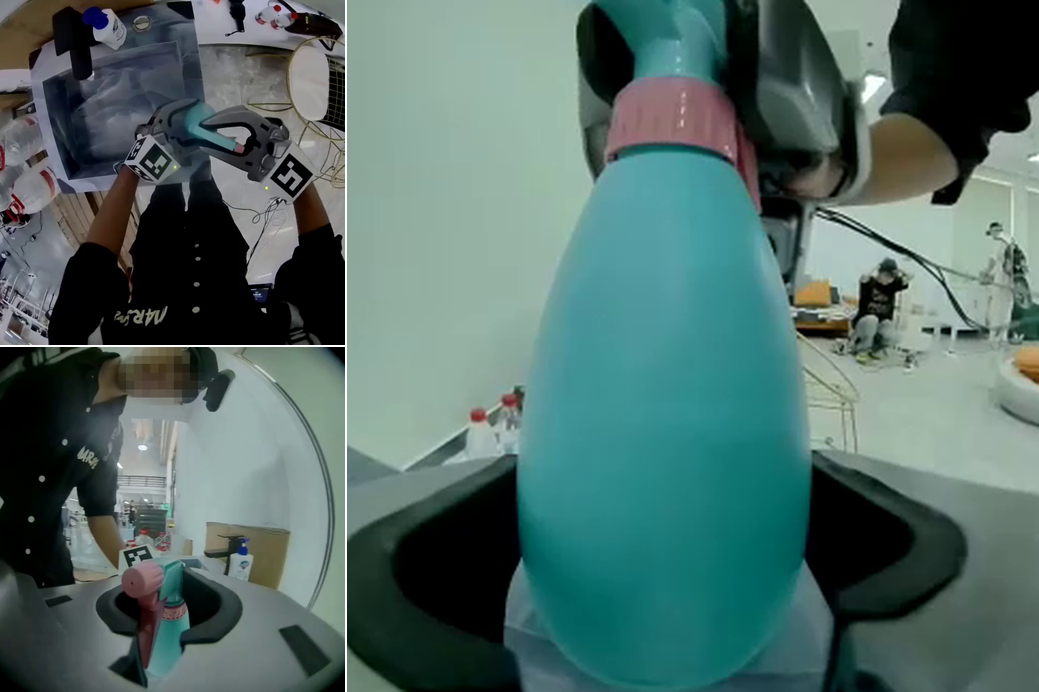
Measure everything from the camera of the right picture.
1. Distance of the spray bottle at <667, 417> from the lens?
about 0.067 metres
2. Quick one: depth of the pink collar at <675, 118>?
about 0.072 metres
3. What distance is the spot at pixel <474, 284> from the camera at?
about 0.679 metres
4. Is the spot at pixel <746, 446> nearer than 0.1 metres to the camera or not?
yes
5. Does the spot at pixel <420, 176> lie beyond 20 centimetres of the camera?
yes
